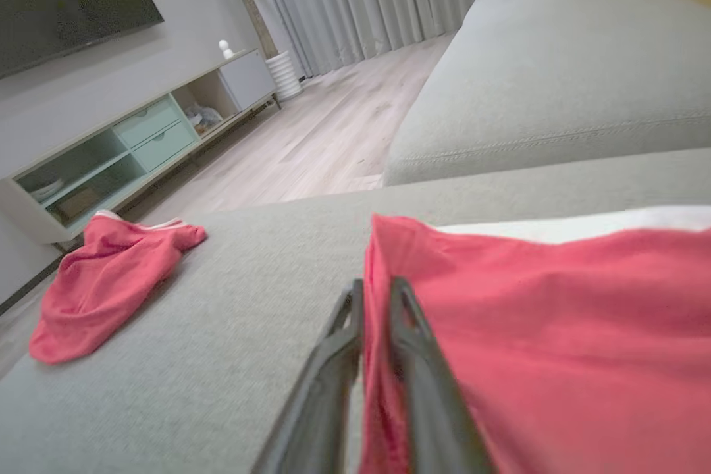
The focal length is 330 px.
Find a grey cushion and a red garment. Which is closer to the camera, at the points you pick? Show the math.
Grey cushion: pixel (573, 79), depth: about 43.8 cm
Red garment: pixel (110, 272), depth: about 32.0 cm
Depths: 32.0 < 43.8
Closer to the camera: red garment
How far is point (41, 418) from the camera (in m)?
0.263
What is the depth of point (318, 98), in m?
2.688
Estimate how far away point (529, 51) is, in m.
0.571
